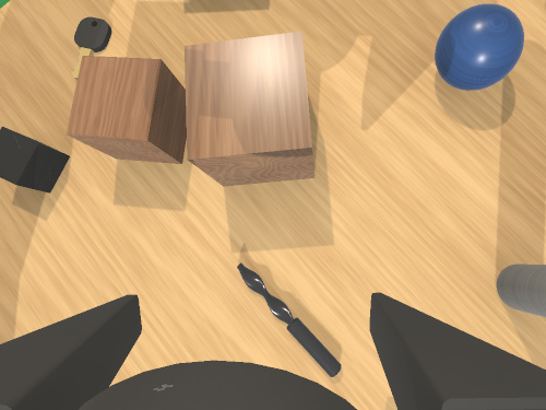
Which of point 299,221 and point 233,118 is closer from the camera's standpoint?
point 233,118

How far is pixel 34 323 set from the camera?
0.646 feet

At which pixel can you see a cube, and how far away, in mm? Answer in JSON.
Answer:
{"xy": [129, 109], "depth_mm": 163}

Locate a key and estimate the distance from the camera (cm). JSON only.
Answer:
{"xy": [91, 38], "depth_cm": 21.8}

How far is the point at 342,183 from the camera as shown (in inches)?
7.26

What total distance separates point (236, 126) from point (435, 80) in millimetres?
123

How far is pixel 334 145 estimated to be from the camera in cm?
18.8

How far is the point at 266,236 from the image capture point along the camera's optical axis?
186 mm

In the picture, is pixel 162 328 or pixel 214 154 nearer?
pixel 214 154

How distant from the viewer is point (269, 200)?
7.43 inches

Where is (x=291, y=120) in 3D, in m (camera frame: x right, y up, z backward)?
(0.008, 0.035, -0.139)

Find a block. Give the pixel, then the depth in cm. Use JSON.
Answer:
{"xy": [249, 109], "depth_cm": 14.2}

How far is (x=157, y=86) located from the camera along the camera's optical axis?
16.5cm

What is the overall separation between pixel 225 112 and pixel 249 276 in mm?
85

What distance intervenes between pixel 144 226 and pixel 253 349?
0.092 meters

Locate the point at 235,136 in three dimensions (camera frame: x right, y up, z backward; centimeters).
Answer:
(-1.6, 2.9, -14.1)

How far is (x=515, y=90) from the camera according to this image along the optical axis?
0.586 ft

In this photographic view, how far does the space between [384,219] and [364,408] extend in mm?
97

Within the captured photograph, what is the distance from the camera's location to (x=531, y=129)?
0.174 meters

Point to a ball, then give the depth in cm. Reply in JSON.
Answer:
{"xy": [479, 47], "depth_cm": 14.9}
